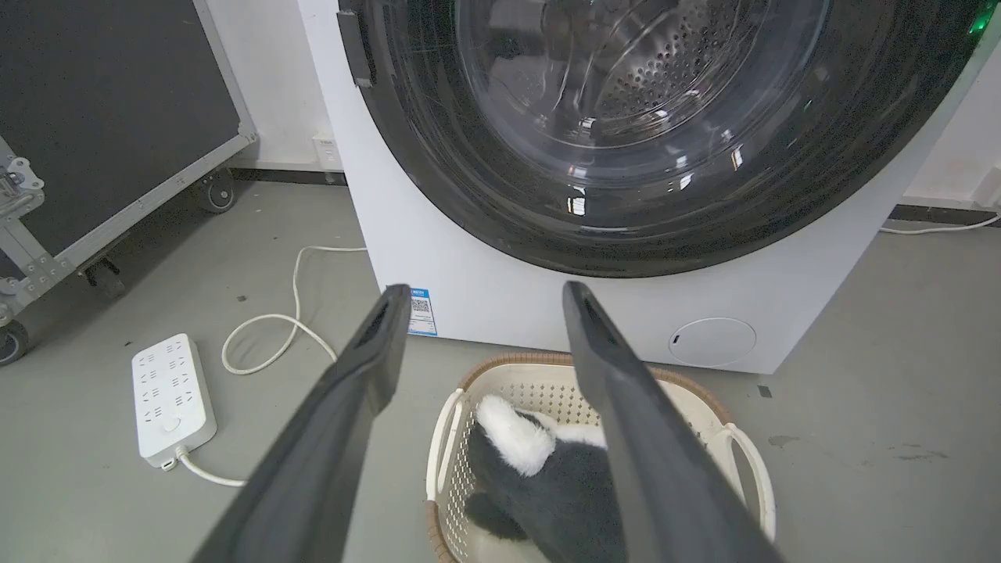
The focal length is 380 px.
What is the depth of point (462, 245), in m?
0.504
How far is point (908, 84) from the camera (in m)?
0.271
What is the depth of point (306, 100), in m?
1.015
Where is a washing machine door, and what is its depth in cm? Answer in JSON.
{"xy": [484, 180], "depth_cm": 40.8}
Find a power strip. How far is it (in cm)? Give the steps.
Location: (168, 394)
Opposite edges: (135, 411), (208, 392)
Size in pixels = √((208 - 135)² + (411 - 392)²) = 75 px
Real size ≈ 10.9 cm
Distance from the camera = focal length · real size / size in pixels = 380 · 10.9 / 75 = 55.2 cm
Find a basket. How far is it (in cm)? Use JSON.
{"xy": [516, 388], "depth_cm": 47.8}
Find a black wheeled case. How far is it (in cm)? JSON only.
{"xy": [101, 101], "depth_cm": 68.8}
